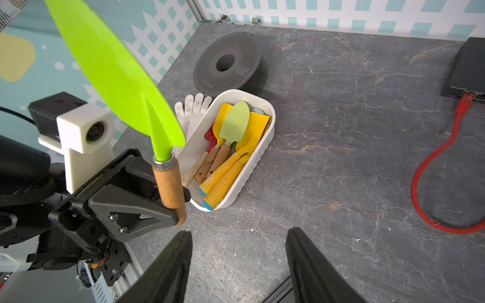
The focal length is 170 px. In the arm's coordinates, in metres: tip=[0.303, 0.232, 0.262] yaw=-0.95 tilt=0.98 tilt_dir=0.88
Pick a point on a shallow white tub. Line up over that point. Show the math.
Shallow white tub: at (271, 123)
Where the gripper would land: (289, 240)
Offset right in the image ≈ -0.004 m
Offset up in the image ≈ 0.192 m
Image right, in the arm's axes = (cos(yaw), sin(yaw)) = (cos(-0.95), sin(-0.95)) = (0.582, -0.813)
Image up, in the arm's axes = (-sin(yaw), cos(yaw)) = (0.813, 0.582)
Move = offset right × image right + offset up × image up = -0.004 × (0.582, -0.813) + 0.192 × (0.813, 0.582) = (0.154, 0.115) m
Target = tip + move = (0.303, 0.232) + (0.154, 0.115) = (0.457, 0.347) m
Distance to move = √(0.154² + 0.115²) = 0.192 m
Lined up already (within 0.02 m)? 0.192 ≥ 0.02, so no
